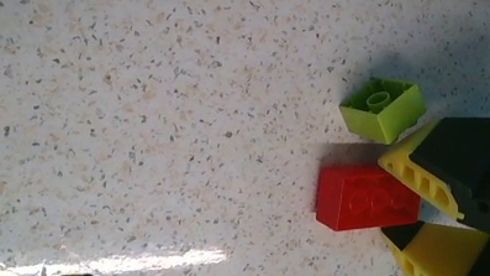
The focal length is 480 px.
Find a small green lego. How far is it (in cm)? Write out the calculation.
Location: (383, 109)
Edges: (354, 132), (415, 84)
Span in pixels = sqrt((415 - 354)^2 + (132 - 84)^2) = 78 px
Physical span: about 4.2 cm
Distance from the camera = focal length * physical span / span in pixels = 480 * 4.2 / 78 = 25.8 cm
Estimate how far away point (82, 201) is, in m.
0.219
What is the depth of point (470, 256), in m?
0.277
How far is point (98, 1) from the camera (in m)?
0.207
